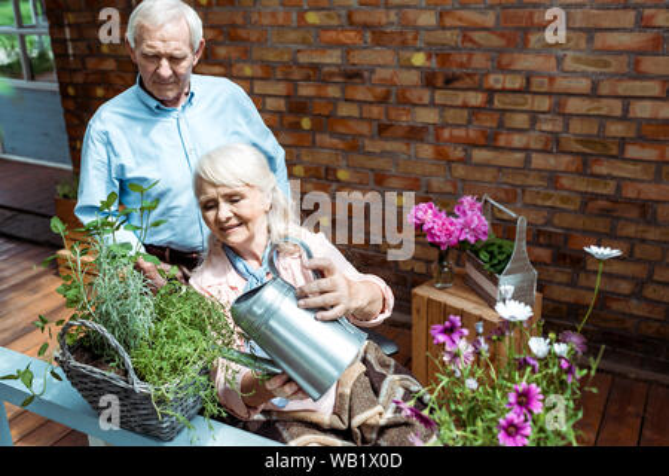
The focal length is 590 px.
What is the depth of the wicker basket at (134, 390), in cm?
99.8
